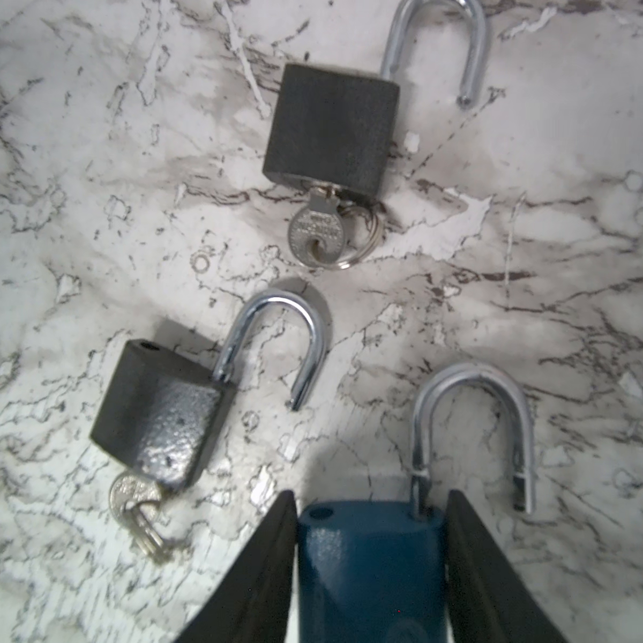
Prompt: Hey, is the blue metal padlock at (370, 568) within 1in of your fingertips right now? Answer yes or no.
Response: yes

